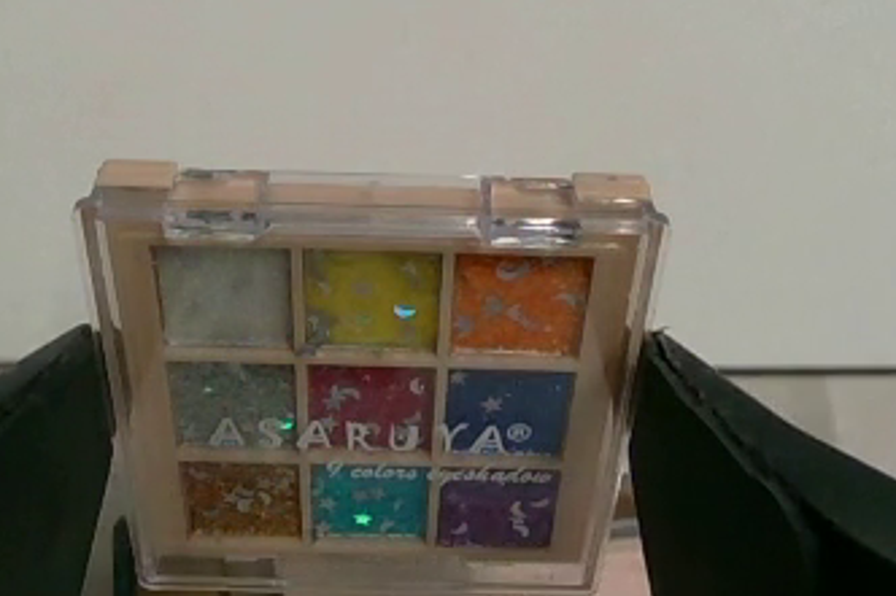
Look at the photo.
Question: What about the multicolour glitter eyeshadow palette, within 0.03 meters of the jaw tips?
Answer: Yes.

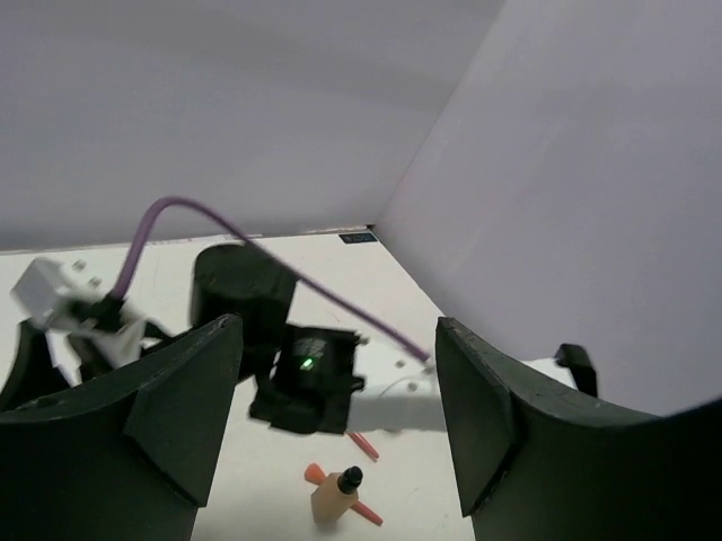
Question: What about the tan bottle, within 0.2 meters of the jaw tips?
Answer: No.

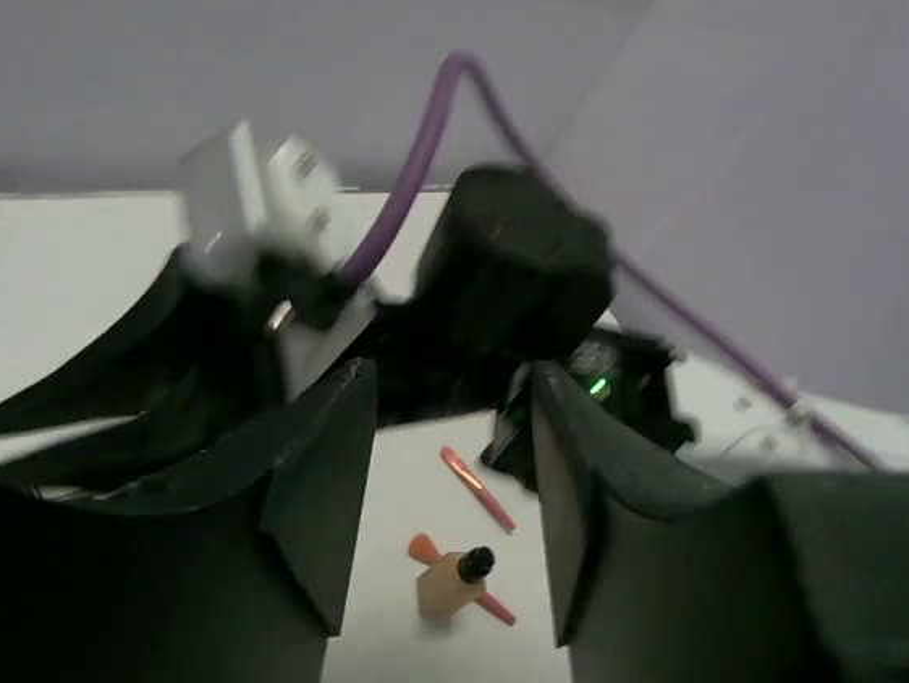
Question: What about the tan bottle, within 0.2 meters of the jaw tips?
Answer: No.

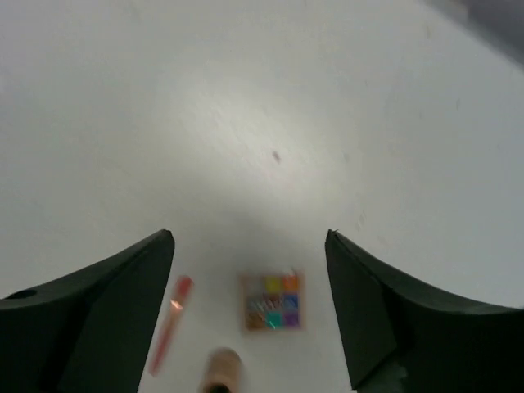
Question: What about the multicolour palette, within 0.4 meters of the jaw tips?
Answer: Yes.

